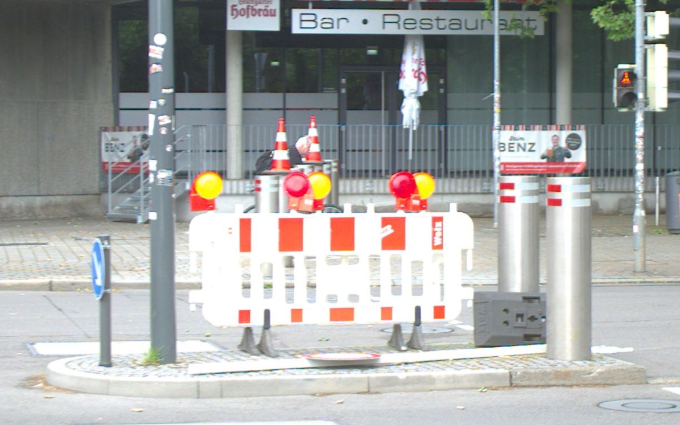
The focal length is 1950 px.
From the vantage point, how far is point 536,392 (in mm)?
13185

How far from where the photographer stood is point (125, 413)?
1213 centimetres

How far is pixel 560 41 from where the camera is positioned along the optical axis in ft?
149

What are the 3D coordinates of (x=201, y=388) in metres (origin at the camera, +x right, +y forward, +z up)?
(-0.90, 12.65, -1.14)

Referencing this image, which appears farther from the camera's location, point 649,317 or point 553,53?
point 553,53

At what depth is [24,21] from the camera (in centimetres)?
4128

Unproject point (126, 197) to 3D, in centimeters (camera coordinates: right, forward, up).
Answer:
(-472, 4297, 34)

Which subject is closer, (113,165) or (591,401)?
(591,401)

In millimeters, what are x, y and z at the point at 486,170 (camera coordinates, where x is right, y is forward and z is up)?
(3056, 40611, 872)

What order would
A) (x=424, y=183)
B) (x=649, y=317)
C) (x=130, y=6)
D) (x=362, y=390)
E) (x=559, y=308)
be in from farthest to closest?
1. (x=130, y=6)
2. (x=424, y=183)
3. (x=649, y=317)
4. (x=559, y=308)
5. (x=362, y=390)

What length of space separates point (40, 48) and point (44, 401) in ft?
97.5

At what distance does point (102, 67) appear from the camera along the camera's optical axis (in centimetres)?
4268

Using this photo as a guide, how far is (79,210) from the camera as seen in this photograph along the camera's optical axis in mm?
42295

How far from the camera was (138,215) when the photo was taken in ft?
131

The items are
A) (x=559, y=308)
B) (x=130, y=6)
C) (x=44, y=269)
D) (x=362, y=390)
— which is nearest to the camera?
(x=362, y=390)

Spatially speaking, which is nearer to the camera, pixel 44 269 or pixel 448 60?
pixel 44 269

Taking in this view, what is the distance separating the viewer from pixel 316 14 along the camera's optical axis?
41212mm

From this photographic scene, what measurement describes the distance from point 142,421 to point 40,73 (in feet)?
99.6

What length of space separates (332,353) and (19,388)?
2.56 meters

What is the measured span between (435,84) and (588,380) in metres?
29.2

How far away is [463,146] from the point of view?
44.8 metres

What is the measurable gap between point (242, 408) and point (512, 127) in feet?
93.6

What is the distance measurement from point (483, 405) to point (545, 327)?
2.13m
